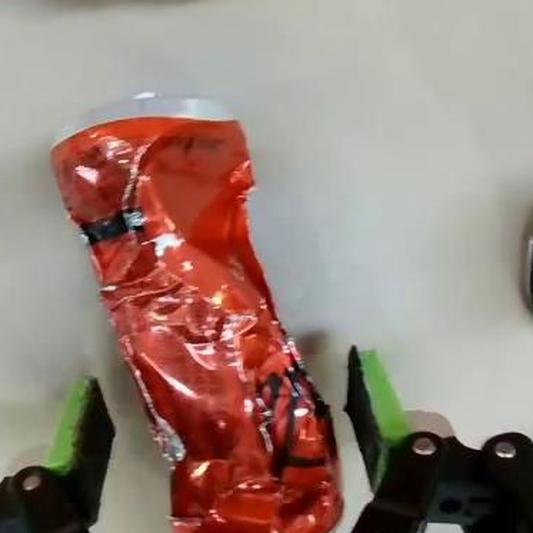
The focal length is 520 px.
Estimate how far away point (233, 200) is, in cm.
13.2
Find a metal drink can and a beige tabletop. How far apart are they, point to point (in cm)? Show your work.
Metal drink can: at (192, 353), depth: about 12.6 cm
Beige tabletop: at (426, 112), depth: about 17.0 cm
Offset across the image: about 11.2 cm
Depth offset = 17.0 - 12.6 = 4.4 cm
Distance = sqrt(offset across the image^2 + depth offset^2) = sqrt(11.2^2 + 4.4^2) = 12.0 cm
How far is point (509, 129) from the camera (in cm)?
17.3
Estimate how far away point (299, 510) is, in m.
0.12
